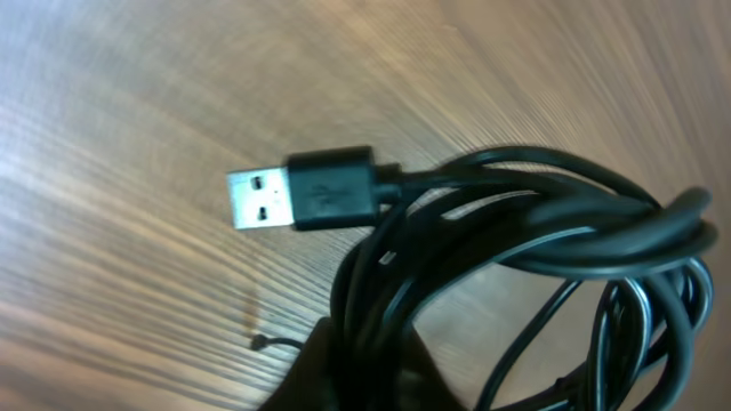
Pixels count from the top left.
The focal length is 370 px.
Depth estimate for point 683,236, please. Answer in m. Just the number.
0.082
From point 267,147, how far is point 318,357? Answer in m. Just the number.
0.152
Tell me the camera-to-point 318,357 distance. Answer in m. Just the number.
0.073
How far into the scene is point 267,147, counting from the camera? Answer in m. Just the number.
0.205
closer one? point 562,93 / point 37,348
point 37,348
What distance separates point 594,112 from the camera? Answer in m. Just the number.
0.285
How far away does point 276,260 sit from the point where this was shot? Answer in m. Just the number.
0.231
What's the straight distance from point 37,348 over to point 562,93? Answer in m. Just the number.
0.363
